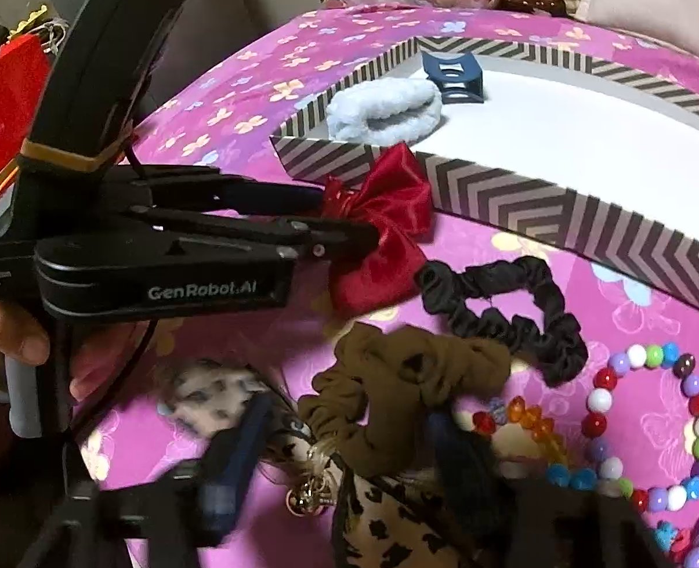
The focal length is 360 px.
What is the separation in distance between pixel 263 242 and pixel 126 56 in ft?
0.253

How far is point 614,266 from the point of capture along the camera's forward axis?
133 millimetres

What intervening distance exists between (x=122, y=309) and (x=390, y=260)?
0.109 meters

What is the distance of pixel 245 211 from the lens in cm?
18.2

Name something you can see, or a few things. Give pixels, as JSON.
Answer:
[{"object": "scrunchie", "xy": [406, 382]}]

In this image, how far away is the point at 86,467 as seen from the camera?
0.145 metres

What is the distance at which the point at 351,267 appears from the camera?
159mm

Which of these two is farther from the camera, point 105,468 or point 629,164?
point 629,164

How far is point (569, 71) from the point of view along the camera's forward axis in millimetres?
237

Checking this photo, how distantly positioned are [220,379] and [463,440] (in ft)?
0.313

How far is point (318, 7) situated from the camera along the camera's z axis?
1.209 m

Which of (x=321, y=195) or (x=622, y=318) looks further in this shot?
(x=321, y=195)

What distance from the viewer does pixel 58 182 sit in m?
0.076

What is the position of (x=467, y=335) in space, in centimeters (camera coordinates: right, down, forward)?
(4.3, 1.8, 12.4)

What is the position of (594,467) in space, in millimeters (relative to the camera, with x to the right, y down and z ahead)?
(86, 62, 89)

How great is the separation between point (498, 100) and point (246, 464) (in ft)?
0.991

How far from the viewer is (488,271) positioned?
0.141 metres

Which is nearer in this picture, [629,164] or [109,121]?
[109,121]
